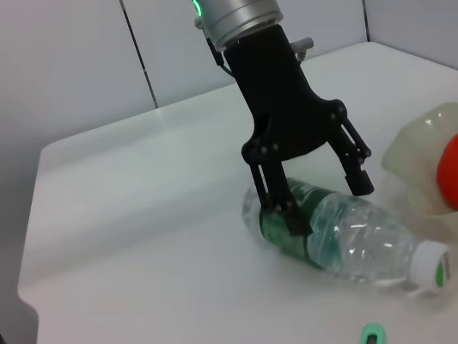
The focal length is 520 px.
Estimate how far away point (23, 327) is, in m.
0.976
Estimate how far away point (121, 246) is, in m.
0.525
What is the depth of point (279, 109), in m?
0.363
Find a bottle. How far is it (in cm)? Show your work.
Pixel: (358, 242)
Opposite edges: (330, 272), (364, 200)
Size in the image = √((364 − 330)² + (272 − 200)²) = 80 px
Actual size ≈ 5.8 cm
Depth = focal length × actual size ÷ size in the image = 520 × 5.8 ÷ 80 = 37.7 cm
